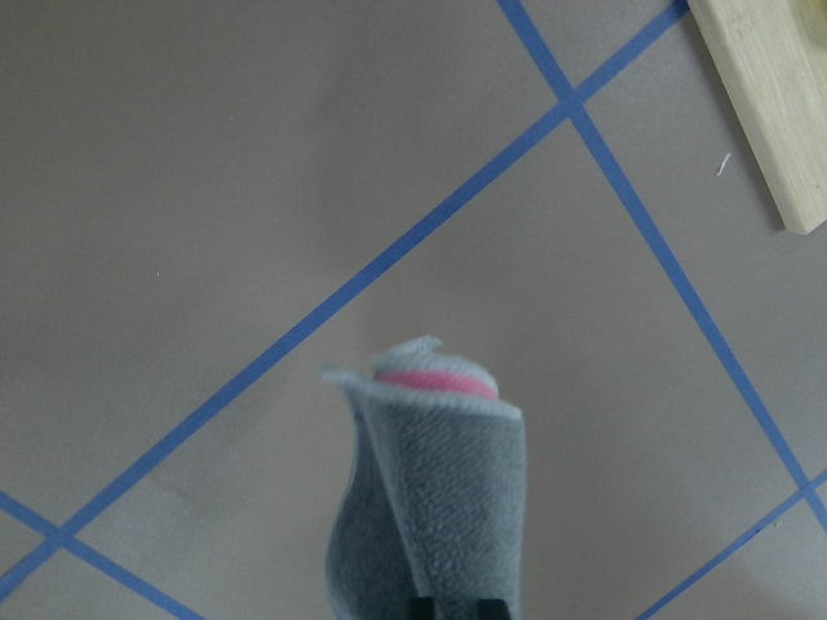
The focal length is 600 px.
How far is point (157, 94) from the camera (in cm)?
29.0
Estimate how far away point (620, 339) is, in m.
0.402
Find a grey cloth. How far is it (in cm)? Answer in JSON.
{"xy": [432, 513], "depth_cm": 15.6}
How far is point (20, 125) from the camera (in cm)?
28.2
